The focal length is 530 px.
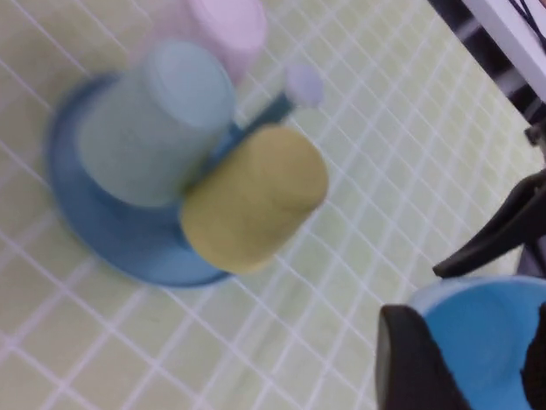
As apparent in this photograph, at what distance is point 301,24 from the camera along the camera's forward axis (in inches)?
26.29

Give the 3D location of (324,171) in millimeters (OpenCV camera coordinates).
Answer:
(32, -21, 336)

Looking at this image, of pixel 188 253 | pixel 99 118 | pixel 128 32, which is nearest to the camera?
pixel 99 118

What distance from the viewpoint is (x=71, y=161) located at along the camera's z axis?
42.1 centimetres

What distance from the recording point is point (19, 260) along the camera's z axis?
0.373 metres

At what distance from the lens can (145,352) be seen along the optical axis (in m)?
0.385

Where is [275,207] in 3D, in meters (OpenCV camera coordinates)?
(0.001, 0.001, 0.320)

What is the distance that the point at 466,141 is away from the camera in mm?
727

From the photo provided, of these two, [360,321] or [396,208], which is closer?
[360,321]

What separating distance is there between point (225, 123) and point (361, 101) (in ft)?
1.213

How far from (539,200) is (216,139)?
0.594 feet

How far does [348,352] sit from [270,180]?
220mm

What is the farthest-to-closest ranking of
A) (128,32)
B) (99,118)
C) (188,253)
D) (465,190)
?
(465,190) → (128,32) → (188,253) → (99,118)

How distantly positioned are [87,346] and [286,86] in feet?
0.746

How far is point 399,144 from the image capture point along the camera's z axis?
0.650 m

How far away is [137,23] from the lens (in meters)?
0.529

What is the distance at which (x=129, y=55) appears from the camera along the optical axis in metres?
0.505

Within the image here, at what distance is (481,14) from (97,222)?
73.5cm

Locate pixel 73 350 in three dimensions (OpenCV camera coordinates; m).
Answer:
(-0.135, 0.099, 0.363)

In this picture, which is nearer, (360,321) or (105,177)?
(105,177)

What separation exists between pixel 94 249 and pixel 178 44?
6.68 inches

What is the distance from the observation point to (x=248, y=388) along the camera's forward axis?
40.8 cm
